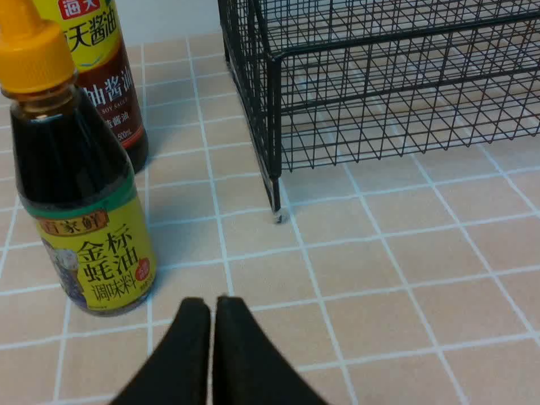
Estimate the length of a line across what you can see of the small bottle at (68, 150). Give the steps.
Physical size ≈ 4.6 cm
Endpoints: (15, 176), (110, 130)
Size in the image = √((110 − 15)² + (176 − 130)²) = 106 px
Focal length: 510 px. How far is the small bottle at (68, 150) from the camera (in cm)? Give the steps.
Depth = focal length × physical size / size in the image = 510 × 4.6 / 106 = 22.1 cm
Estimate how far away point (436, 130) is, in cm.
37.3
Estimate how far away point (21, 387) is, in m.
0.255
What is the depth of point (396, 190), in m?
0.336
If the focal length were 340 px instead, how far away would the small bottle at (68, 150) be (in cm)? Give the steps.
Depth = focal length × physical size / size in the image = 340 × 4.6 / 106 = 14.8 cm
